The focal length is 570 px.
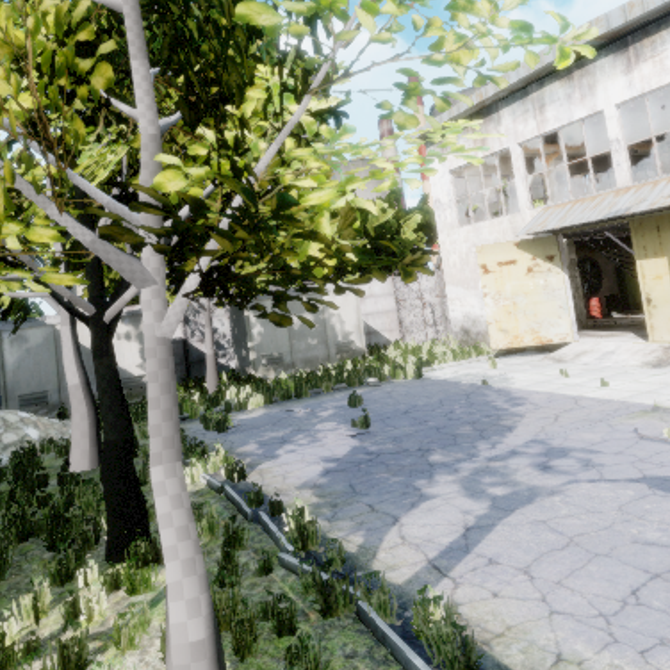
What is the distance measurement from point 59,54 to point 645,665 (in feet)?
19.3

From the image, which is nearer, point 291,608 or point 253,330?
point 291,608

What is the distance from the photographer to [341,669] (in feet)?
17.0

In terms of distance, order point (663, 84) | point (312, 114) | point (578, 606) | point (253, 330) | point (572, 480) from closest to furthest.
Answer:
point (312, 114) → point (578, 606) → point (572, 480) → point (663, 84) → point (253, 330)

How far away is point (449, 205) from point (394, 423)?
14822 millimetres

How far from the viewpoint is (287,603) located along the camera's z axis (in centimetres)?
628

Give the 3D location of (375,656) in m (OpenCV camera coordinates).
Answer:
(0.31, 2.68, 5.30)

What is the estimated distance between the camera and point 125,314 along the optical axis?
20737 millimetres

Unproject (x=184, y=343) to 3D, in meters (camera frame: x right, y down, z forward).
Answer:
(-6.88, 0.27, 25.58)

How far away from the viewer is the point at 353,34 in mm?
2233

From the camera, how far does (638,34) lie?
55.9ft

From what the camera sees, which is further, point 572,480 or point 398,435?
point 398,435

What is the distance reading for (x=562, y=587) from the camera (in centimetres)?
612

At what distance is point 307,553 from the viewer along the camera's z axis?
291 inches

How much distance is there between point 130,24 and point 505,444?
31.6 feet

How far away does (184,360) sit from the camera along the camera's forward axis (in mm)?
25657

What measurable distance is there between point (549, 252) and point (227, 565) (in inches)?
703

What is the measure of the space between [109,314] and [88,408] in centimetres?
574

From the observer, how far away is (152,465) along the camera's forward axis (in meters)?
3.51

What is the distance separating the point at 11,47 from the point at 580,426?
1155 cm

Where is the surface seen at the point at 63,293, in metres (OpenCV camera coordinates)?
(-3.61, -0.57, 7.27)

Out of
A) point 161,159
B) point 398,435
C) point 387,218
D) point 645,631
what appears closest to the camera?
point 161,159

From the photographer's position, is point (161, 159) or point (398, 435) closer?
point (161, 159)
